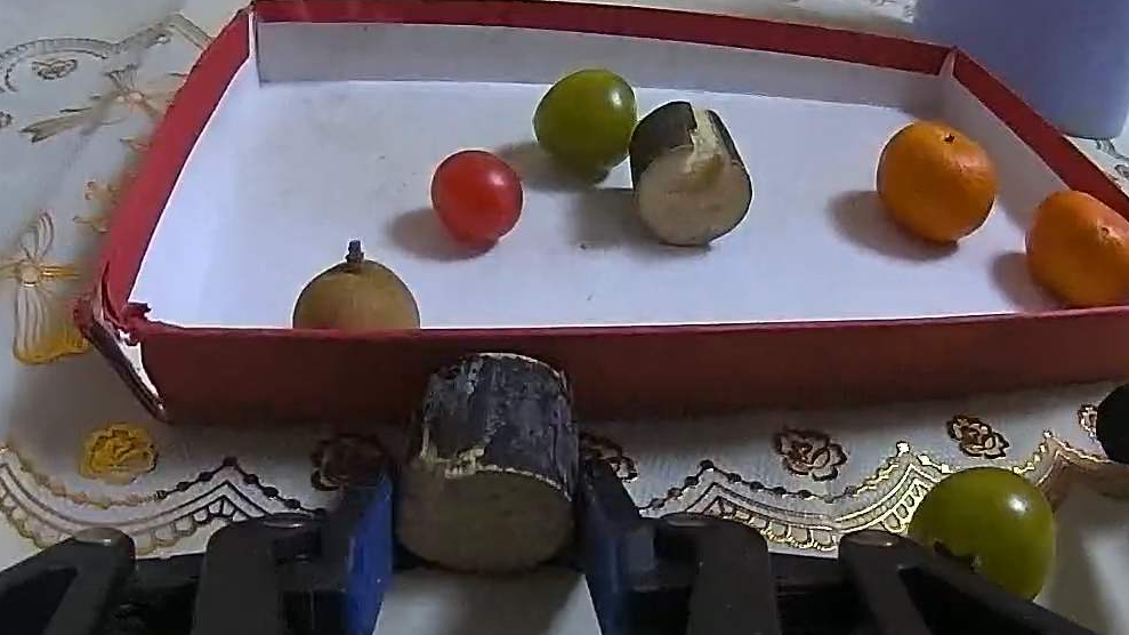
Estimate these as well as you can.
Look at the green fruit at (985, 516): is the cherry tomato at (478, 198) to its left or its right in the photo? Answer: Left
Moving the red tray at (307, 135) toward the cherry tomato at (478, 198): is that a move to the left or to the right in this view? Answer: Right
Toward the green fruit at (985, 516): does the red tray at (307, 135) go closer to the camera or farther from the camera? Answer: Closer
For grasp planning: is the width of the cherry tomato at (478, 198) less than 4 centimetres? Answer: Yes
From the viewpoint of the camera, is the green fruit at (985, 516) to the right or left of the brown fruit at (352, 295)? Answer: Right
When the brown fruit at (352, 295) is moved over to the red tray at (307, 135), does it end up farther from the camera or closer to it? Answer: Farther
